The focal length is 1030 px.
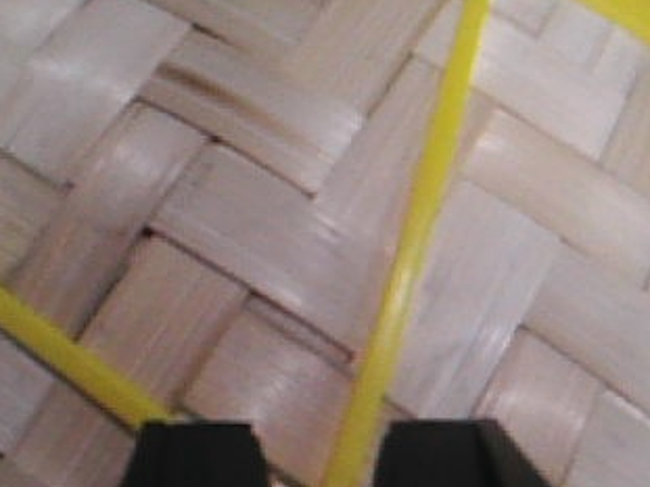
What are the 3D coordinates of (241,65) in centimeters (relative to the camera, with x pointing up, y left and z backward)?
(2.6, 1.2, -15.0)

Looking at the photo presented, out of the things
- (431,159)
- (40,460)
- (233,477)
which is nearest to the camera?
(233,477)

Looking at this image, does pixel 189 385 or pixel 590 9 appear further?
pixel 590 9

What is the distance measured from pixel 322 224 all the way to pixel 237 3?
3.9 cm

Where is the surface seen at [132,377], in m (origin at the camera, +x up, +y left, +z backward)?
(-0.017, 0.025, -0.132)

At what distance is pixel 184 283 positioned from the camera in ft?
0.450

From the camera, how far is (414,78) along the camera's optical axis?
154 millimetres

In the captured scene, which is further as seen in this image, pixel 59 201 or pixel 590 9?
pixel 590 9

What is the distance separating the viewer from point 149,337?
0.134 meters

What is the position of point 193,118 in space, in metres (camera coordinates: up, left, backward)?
(0.018, 0.019, -0.146)

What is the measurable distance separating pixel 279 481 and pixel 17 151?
58mm

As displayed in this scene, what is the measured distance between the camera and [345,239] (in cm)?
14.2

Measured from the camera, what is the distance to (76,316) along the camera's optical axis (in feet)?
0.442

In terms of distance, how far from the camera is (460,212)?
0.482 ft

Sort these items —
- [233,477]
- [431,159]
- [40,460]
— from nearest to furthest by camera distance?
[233,477] → [40,460] → [431,159]

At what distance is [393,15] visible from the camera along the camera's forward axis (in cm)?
15.9

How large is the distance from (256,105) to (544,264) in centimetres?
4.7

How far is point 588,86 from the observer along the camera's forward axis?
0.533 feet

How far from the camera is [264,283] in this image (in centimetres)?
13.8

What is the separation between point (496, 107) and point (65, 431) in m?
0.078

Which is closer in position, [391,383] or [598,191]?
[391,383]

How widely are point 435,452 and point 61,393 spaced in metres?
0.051

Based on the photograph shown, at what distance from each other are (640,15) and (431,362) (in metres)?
0.074
